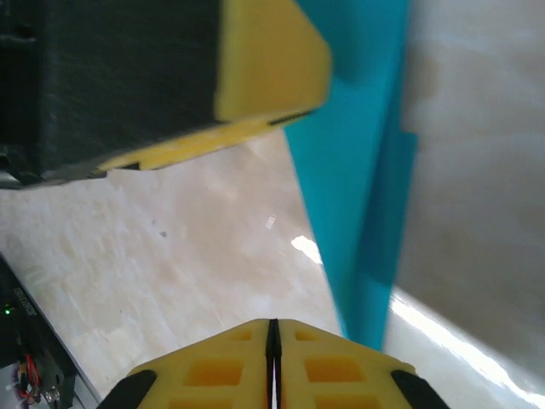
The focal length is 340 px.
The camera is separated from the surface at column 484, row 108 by 87 mm.
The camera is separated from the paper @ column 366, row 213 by 110 mm.
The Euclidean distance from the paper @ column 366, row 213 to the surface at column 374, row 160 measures 17 mm.
